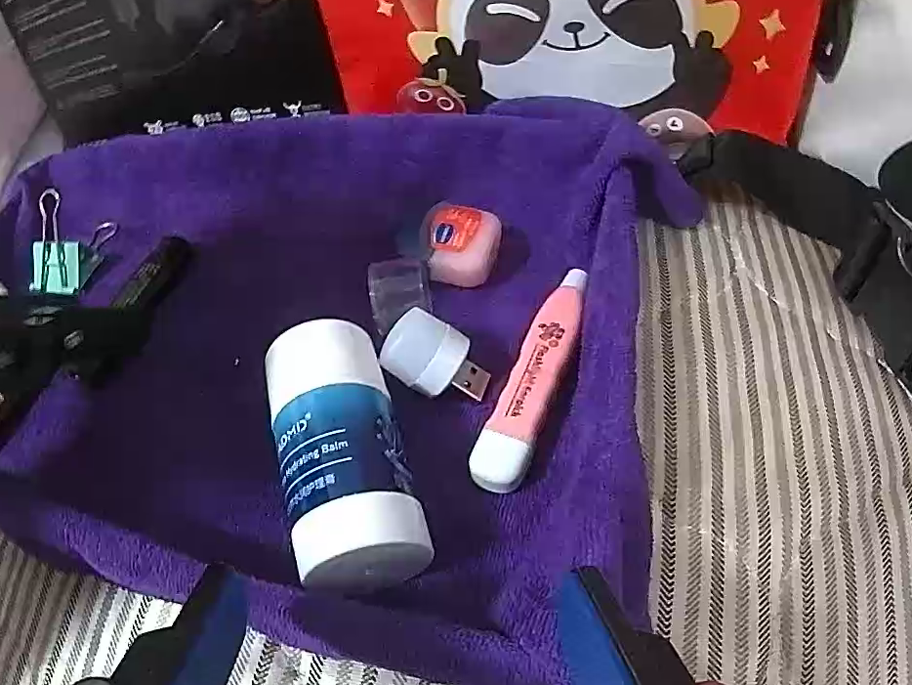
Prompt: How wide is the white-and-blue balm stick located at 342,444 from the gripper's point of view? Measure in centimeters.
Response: 3.4

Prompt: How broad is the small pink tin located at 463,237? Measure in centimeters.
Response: 2.6

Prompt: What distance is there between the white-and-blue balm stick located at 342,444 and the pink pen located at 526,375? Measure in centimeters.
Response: 6.4

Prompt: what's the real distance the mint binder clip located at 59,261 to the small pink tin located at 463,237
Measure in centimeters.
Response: 20.4

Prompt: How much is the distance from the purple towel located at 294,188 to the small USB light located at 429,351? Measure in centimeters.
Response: 13.5

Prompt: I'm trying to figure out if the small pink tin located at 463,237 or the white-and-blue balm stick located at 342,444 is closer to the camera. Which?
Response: white-and-blue balm stick

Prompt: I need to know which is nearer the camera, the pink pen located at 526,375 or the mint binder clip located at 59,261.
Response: pink pen

